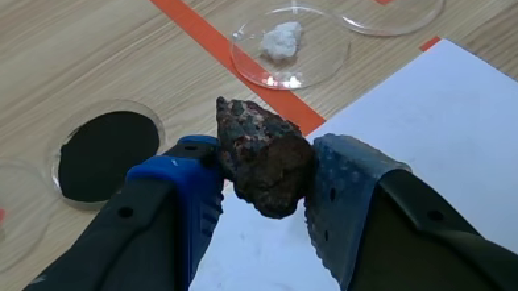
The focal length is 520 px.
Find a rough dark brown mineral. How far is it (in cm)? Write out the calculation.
Location: (266, 157)
Edge pixels: (219, 137), (308, 186)
Apparent span = √((308 − 219)² + (186 − 137)²) = 102 px
Physical span ≈ 2.8 cm
Distance = focal length × physical span / apparent span = 520 × 2.8 / 102 = 14.3 cm
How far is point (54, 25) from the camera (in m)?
0.47
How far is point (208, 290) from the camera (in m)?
0.30
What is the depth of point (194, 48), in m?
0.42
